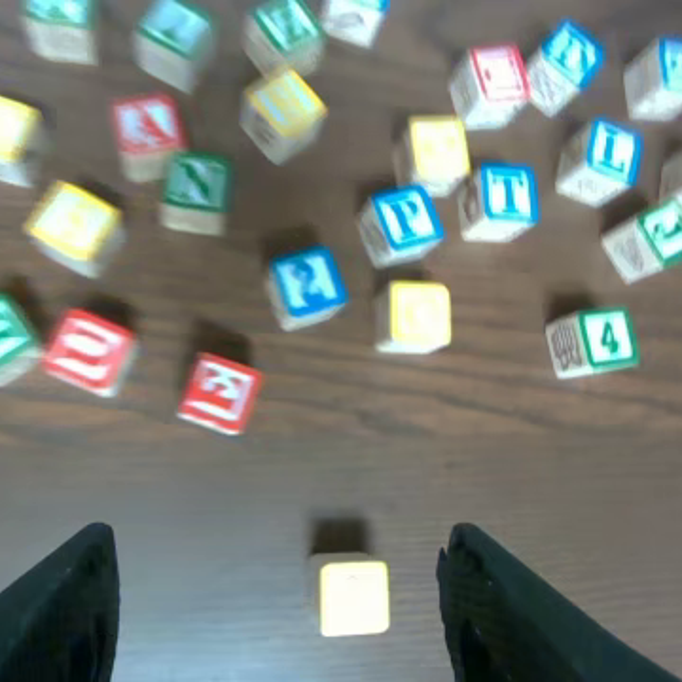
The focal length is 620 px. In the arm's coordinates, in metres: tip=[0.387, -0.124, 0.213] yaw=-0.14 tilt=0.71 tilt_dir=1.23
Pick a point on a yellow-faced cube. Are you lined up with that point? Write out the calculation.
Yellow-faced cube: at (72, 226)
Going straight down, the gripper lands at: (198, 511)
Error right in the picture ~ -0.065 m
Error up in the picture ~ 0.128 m
Picture right, in the arm's axes = (cos(yaw), sin(yaw)) = (cos(-0.14), sin(-0.14)) = (0.990, -0.140)
Picture up, in the arm's axes = (-sin(yaw), cos(yaw)) = (0.140, 0.990)
Move = error right * picture right + error up * picture up = -0.065 * (0.990, -0.140) + 0.128 * (0.140, 0.990) = (-0.046, 0.136) m
Goal = tip + move = (0.387, -0.124) + (-0.046, 0.136) = (0.341, 0.012) m
Length of the move = sqrt((-0.046)**2 + 0.136**2) = 0.144 m
Lined up (within 0.02 m)? 0.144 >= 0.02, so no
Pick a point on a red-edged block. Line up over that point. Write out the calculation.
Red-edged block: at (224, 381)
Going straight down, the gripper lands at: (198, 511)
Error right in the picture ~ 0.008 m
Error up in the picture ~ 0.059 m
Picture right, in the arm's axes = (cos(yaw), sin(yaw)) = (cos(-0.14), sin(-0.14)) = (0.990, -0.140)
Picture up, in the arm's axes = (-sin(yaw), cos(yaw)) = (0.140, 0.990)
Move = error right * picture right + error up * picture up = 0.008 * (0.990, -0.140) + 0.059 * (0.140, 0.990) = (0.016, 0.057) m
Goal = tip + move = (0.387, -0.124) + (0.016, 0.057) = (0.403, -0.067) m
Length of the move = sqrt(0.016**2 + 0.057**2) = 0.059 m
Lined up already (within 0.02 m)? 0.059 >= 0.02, so no
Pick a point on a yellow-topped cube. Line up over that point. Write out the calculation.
Yellow-topped cube: at (413, 302)
Going straight down, the gripper lands at: (198, 511)
Error right in the picture ~ 0.100 m
Error up in the picture ~ 0.101 m
Picture right, in the arm's axes = (cos(yaw), sin(yaw)) = (cos(-0.14), sin(-0.14)) = (0.990, -0.140)
Picture up, in the arm's axes = (-sin(yaw), cos(yaw)) = (0.140, 0.990)
Move = error right * picture right + error up * picture up = 0.100 * (0.990, -0.140) + 0.101 * (0.140, 0.990) = (0.113, 0.086) m
Goal = tip + move = (0.387, -0.124) + (0.113, 0.086) = (0.500, -0.038) m
Length of the move = sqrt(0.113**2 + 0.086**2) = 0.142 m
Lined up already (within 0.02 m)? 0.142 >= 0.02, so no
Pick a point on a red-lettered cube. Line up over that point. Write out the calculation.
Red-lettered cube: at (148, 131)
Going straight down, the gripper lands at: (198, 511)
Error right in the picture ~ -0.032 m
Error up in the picture ~ 0.180 m
Picture right, in the arm's axes = (cos(yaw), sin(yaw)) = (cos(-0.14), sin(-0.14)) = (0.990, -0.140)
Picture up, in the arm's axes = (-sin(yaw), cos(yaw)) = (0.140, 0.990)
Move = error right * picture right + error up * picture up = -0.032 * (0.990, -0.140) + 0.180 * (0.140, 0.990) = (-0.006, 0.183) m
Goal = tip + move = (0.387, -0.124) + (-0.006, 0.183) = (0.381, 0.059) m
Length of the move = sqrt((-0.006)**2 + 0.183**2) = 0.183 m
Lined up already (within 0.02 m)? 0.183 >= 0.02, so no
